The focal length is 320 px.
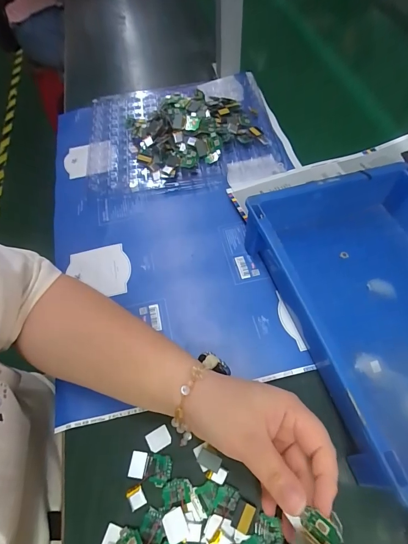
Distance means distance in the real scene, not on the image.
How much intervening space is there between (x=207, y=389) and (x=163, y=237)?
0.230m

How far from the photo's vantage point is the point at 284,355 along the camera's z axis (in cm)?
32.9

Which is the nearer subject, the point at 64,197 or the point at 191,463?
the point at 191,463

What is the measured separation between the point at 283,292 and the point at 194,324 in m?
0.109

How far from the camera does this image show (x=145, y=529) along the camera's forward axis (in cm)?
25.4

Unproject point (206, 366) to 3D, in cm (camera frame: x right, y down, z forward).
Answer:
(0.2, 8.4, 27.7)

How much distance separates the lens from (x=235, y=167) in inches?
19.43

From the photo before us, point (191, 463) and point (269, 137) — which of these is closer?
point (191, 463)

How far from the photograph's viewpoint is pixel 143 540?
250mm

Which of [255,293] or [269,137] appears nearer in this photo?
[255,293]

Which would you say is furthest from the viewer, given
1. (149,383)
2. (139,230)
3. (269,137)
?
(269,137)

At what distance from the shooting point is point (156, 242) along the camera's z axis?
425 mm

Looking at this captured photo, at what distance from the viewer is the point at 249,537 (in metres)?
0.249

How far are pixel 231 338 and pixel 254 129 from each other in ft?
1.115

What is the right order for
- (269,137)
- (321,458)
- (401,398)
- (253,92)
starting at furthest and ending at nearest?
(253,92)
(269,137)
(401,398)
(321,458)

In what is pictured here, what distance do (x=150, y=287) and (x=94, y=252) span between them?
0.317ft

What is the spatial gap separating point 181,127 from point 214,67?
0.917ft

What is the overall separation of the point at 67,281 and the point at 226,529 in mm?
268

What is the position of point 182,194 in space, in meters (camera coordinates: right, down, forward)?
(-0.031, -0.110, 0.475)

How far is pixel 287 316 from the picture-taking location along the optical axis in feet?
1.178

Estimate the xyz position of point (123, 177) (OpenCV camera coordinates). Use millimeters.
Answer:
(-120, -138, 487)

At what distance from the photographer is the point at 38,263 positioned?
1.048 ft

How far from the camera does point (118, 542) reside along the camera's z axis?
0.251m
